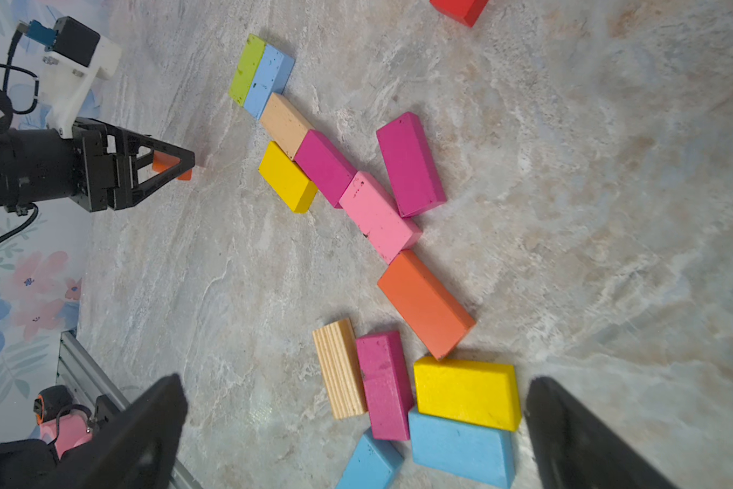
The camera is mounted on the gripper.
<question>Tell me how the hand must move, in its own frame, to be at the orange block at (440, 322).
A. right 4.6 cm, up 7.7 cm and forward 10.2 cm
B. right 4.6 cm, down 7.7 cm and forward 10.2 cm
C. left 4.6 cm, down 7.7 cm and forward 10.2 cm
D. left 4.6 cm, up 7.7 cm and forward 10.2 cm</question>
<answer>B</answer>
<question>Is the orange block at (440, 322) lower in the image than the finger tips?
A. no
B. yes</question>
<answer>A</answer>
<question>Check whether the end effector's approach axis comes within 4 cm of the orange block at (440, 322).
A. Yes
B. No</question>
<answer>B</answer>
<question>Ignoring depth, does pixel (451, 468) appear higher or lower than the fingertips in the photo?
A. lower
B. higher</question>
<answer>A</answer>
